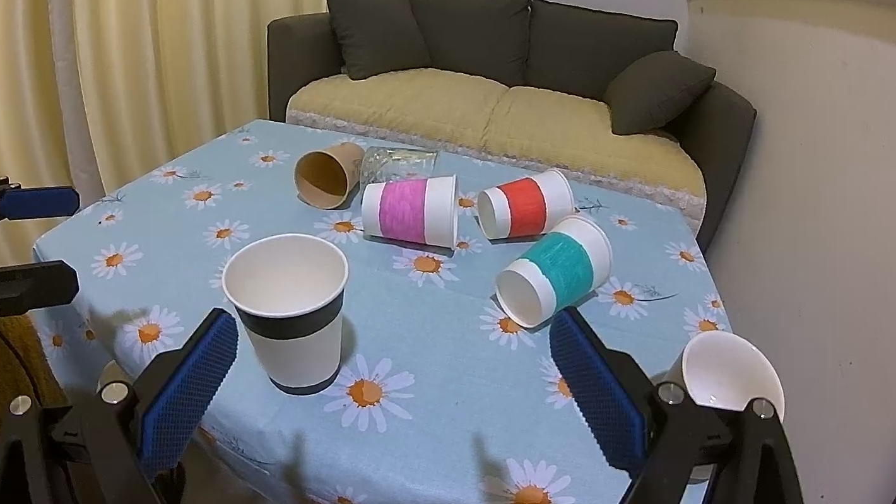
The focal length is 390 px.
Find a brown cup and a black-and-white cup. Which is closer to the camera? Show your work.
Brown cup: pixel (326, 176), depth ≈ 48.4 cm
Black-and-white cup: pixel (284, 284), depth ≈ 23.8 cm
Compare the depths: 23.8 < 48.4
Answer: black-and-white cup
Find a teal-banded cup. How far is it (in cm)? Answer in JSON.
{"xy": [568, 264], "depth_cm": 28.6}
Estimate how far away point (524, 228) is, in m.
0.39
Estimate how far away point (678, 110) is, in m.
0.78
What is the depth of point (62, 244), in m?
0.35
